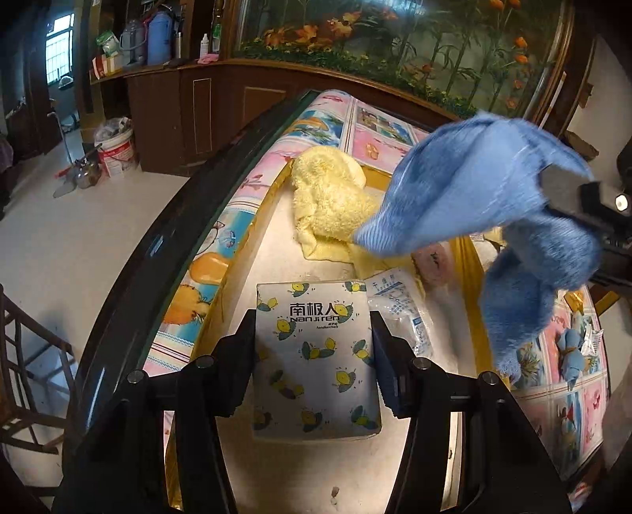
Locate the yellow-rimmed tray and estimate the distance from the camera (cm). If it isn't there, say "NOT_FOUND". (256,221), 16.5 cm
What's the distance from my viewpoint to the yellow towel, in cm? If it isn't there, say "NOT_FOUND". 17.0 cm
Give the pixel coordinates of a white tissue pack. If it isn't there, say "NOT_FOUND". (316,356)
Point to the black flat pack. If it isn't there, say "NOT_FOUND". NOT_FOUND
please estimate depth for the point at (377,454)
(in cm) 11.2 cm
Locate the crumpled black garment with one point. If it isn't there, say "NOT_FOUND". NOT_FOUND
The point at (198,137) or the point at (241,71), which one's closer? the point at (241,71)
